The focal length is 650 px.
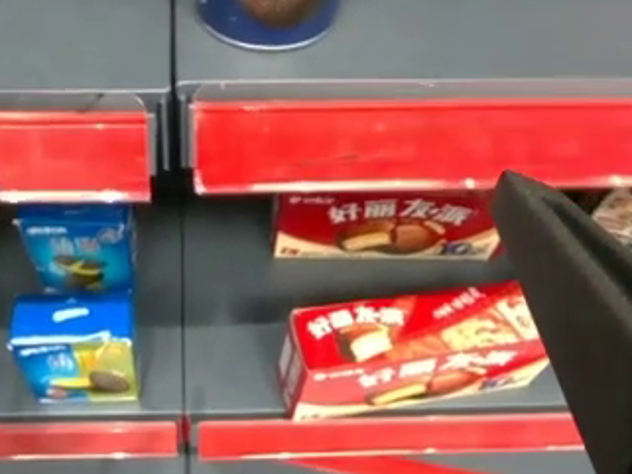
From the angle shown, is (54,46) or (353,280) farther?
(353,280)

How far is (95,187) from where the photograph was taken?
266 mm

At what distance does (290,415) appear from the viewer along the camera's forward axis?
598 mm

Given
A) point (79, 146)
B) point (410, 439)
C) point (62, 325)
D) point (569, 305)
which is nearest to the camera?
point (569, 305)

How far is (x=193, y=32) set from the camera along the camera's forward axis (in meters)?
0.28

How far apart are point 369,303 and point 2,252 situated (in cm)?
38.2

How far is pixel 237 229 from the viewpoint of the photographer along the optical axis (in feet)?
2.32

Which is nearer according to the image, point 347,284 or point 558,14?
point 558,14

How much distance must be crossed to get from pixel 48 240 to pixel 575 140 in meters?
0.44

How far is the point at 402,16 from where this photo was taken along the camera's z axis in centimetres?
30.2

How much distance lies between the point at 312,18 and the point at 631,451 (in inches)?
8.59

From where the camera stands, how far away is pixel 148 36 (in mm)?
277

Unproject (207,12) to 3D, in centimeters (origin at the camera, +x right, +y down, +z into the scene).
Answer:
(-4.7, -9.8, 27.1)

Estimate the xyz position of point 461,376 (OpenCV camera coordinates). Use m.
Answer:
(0.121, 0.120, 0.592)

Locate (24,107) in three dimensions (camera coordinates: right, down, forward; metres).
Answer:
(-0.121, -0.054, 0.248)

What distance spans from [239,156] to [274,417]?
1.274ft

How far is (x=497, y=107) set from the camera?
11.01 inches

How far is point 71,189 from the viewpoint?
0.866 ft

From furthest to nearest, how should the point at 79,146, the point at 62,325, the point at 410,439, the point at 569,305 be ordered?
the point at 410,439 → the point at 62,325 → the point at 79,146 → the point at 569,305

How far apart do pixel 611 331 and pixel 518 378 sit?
56.2 centimetres

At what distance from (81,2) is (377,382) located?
388 millimetres

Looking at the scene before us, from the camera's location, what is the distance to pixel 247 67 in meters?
0.27

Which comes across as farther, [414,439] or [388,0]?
[414,439]
